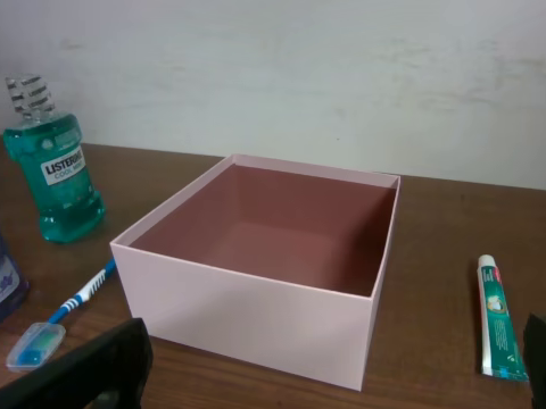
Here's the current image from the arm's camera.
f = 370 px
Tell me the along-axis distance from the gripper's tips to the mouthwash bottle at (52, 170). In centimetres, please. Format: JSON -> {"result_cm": 28.6}
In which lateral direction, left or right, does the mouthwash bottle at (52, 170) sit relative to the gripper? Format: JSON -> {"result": "left"}
